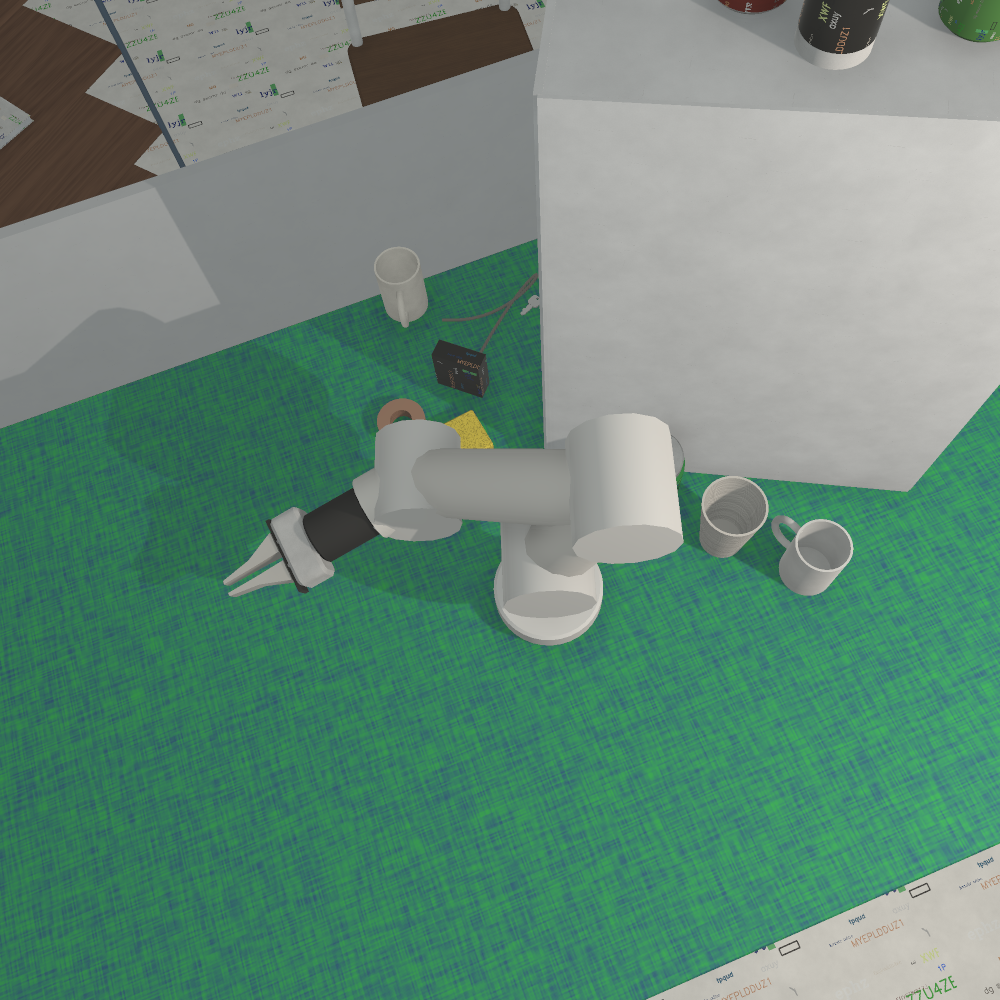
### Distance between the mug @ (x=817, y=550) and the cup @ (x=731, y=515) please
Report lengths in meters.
about 0.12 meters

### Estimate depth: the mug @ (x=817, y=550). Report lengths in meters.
about 1.27 meters

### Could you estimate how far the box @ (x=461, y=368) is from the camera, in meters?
about 1.33 meters

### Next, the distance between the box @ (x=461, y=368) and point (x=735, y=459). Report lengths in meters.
about 0.40 meters

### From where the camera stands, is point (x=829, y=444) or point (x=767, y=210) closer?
point (x=767, y=210)

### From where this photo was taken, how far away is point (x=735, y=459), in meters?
about 1.27 meters

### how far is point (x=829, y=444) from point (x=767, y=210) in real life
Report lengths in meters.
about 0.46 meters

